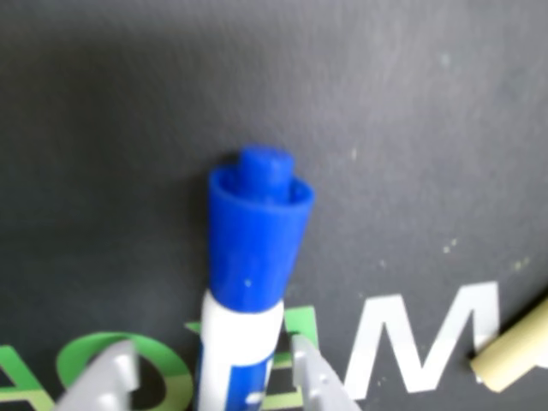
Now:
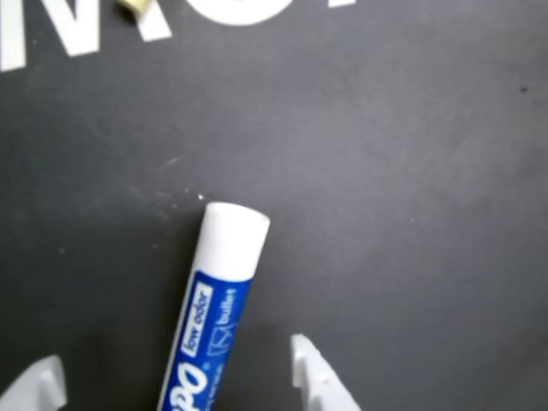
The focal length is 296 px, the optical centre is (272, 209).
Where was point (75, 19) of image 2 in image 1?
[421, 364]
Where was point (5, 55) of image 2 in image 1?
[345, 384]
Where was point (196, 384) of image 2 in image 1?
out of view
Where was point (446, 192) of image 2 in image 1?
out of view
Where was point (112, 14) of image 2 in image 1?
[455, 362]
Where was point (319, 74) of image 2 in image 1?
out of view
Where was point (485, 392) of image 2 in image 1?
out of view
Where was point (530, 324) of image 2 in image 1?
out of view
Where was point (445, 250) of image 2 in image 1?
out of view
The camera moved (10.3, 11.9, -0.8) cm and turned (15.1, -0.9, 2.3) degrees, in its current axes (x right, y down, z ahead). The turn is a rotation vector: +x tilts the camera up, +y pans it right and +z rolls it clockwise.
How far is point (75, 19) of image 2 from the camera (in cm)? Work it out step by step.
In image 1: (421, 364)
Lens distortion: small
With the camera's turn undone = (421, 364) rotated by (-15.1, 0.9, -2.3) degrees = (467, 476)
Parallax in y = 476 − 19 = 457 px
Pixels from centre = 476 − 209 = 267 px
Depth = (focal length × move down − pixels from centre × move ahead) / parallax = (296 × 11.9 − 267 × (-0.8)) / 457 = (3522.4 − (-213.6)) / 457 = 3736 / 457 = 8.2 cm
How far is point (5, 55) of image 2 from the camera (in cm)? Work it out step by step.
In image 1: (345, 384)
Lens distortion: too large to triangulate
Depth ≈ 8.3 cm
